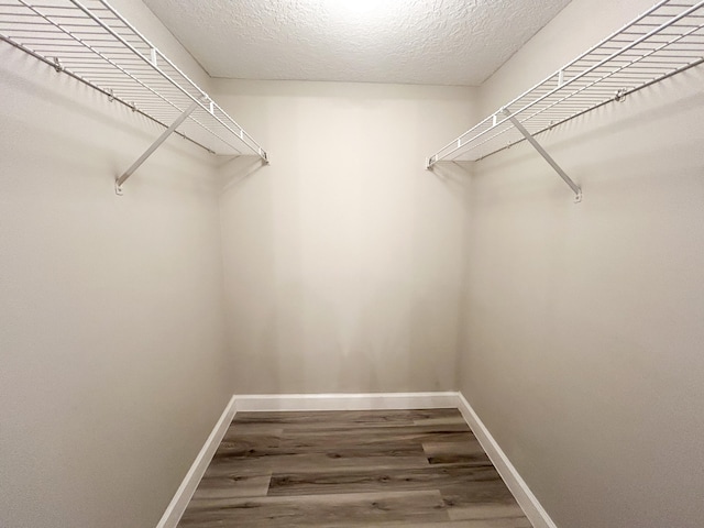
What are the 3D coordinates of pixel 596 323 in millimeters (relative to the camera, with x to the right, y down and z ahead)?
(897, 220, 957)

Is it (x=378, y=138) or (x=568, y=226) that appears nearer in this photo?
(x=568, y=226)

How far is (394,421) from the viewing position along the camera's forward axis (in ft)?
6.25

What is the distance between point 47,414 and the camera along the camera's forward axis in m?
0.71

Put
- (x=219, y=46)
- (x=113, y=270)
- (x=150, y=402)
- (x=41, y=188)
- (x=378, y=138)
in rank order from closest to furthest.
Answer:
(x=41, y=188), (x=113, y=270), (x=150, y=402), (x=219, y=46), (x=378, y=138)

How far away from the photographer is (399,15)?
1.14 meters

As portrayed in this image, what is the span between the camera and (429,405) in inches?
80.6

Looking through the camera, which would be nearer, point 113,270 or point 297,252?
point 113,270

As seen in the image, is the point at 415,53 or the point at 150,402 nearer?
the point at 150,402

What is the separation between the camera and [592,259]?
3.18 feet

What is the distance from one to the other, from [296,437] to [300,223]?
4.72ft

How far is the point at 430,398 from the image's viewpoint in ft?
6.70

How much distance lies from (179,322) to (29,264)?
0.70 m

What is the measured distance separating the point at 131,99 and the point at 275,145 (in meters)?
0.79

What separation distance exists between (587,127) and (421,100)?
1.02m

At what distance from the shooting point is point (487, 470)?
154 centimetres

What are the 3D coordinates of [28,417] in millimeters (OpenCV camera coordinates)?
(-823, 390, 664)

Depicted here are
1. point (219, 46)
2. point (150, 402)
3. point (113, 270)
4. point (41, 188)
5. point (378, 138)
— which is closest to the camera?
point (41, 188)

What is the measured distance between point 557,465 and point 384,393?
1.10 m

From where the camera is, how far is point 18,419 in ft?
2.11

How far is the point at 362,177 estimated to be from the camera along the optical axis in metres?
1.76

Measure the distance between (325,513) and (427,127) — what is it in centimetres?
229

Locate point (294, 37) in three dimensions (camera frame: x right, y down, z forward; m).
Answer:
(-0.28, -1.10, 1.27)
